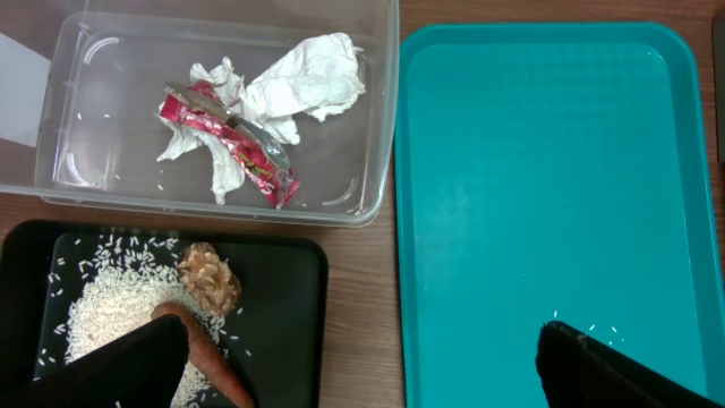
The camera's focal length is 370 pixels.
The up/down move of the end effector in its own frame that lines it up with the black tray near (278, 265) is 5.1 inches down.
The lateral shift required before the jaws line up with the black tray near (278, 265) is 3.2 inches left.
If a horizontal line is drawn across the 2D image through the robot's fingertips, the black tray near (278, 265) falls above it.
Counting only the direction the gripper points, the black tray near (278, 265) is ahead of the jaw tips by 8.4 inches.
